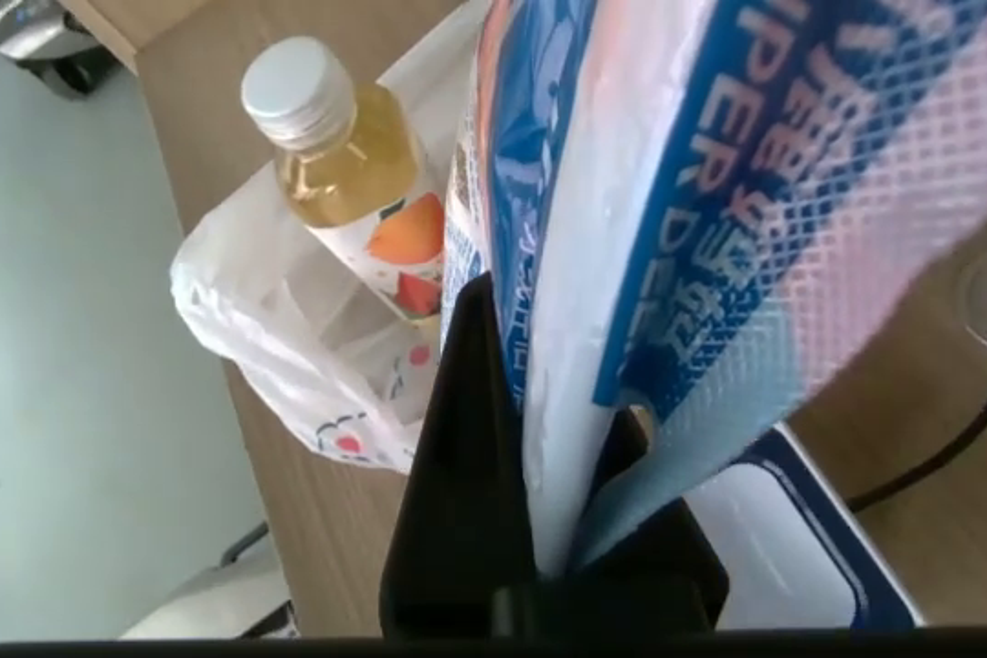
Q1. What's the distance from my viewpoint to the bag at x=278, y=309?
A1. ~288 mm

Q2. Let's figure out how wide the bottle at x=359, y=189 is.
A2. ~61 mm

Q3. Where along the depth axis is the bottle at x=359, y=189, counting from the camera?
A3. ~250 mm

